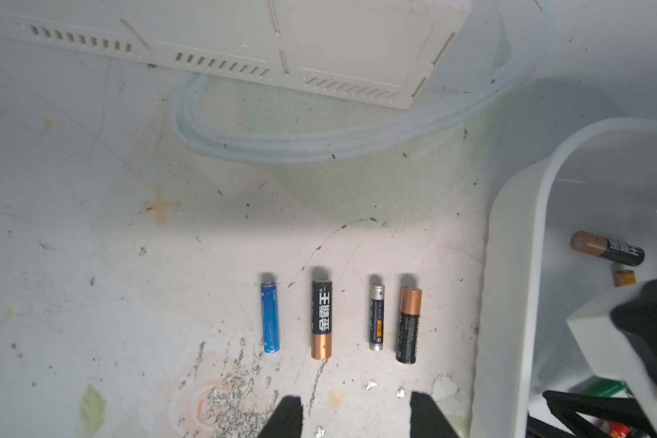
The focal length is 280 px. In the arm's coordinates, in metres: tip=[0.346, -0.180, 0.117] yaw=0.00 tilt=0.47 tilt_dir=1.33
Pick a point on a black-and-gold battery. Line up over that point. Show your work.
Black-and-gold battery: pixel (411, 294)
Where the gripper would land: (337, 310)
Error right in the image ≈ 0.049 m
Error up in the image ≈ 0.011 m
Image right, in the arm's axes = (cos(yaw), sin(yaw)) = (cos(0.00), sin(0.00)) = (1.000, 0.000)
Image up, in the arm's axes = (-sin(yaw), cos(yaw)) = (0.000, 1.000)
Move = error right × image right + error up × image up = 0.049 × (1.000, 0.000) + 0.011 × (0.000, 1.000) = (0.049, 0.011) m
Target = tip + move = (0.346, -0.180) + (0.049, 0.011) = (0.395, -0.169) m
Distance to move = √(0.049² + 0.011²) = 0.050 m
Lined up to begin with (within 0.02 m)? 0.050 ≥ 0.02, so no
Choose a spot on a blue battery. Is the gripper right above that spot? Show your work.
Blue battery: pixel (269, 287)
Where the gripper would land: (337, 310)
Error right in the image ≈ -0.046 m
Error up in the image ≈ 0.018 m
Image right, in the arm's axes = (cos(yaw), sin(yaw)) = (cos(0.00), sin(0.00)) = (1.000, 0.000)
Image up, in the arm's axes = (-sin(yaw), cos(yaw)) = (0.000, 1.000)
Move = error right × image right + error up × image up = -0.046 × (1.000, 0.000) + 0.018 × (0.000, 1.000) = (-0.046, 0.018) m
Target = tip + move = (0.346, -0.180) + (-0.046, 0.018) = (0.300, -0.162) m
Distance to move = √((-0.046)² + 0.018²) = 0.049 m
Lined up (within 0.02 m)? 0.049 ≥ 0.02, so no
